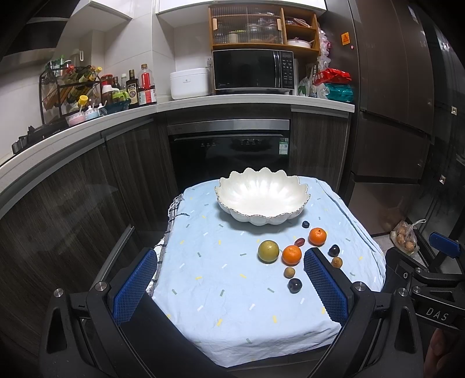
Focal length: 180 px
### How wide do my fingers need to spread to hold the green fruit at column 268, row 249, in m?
0.046 metres

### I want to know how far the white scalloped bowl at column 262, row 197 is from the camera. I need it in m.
0.595 metres

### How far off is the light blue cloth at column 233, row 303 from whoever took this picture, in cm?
29.3 centimetres

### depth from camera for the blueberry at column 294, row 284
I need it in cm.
29.8 centimetres

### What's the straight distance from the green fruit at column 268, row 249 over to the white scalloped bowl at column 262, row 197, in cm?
26.0 centimetres

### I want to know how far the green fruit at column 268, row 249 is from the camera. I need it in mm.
362 millimetres

